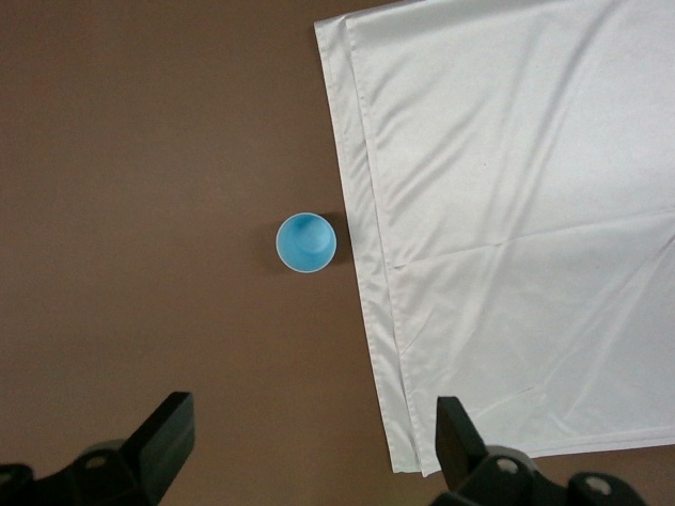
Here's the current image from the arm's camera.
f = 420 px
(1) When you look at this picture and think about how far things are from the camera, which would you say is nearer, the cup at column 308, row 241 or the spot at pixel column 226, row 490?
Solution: the cup at column 308, row 241
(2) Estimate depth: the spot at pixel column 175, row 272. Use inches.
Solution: 24.5 in
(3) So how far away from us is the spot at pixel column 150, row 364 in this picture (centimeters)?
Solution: 64.7 cm
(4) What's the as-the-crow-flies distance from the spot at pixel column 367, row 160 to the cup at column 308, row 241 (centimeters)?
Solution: 14.2 cm
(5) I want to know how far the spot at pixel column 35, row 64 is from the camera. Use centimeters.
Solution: 58.4 cm
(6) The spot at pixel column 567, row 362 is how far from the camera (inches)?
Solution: 24.2 in
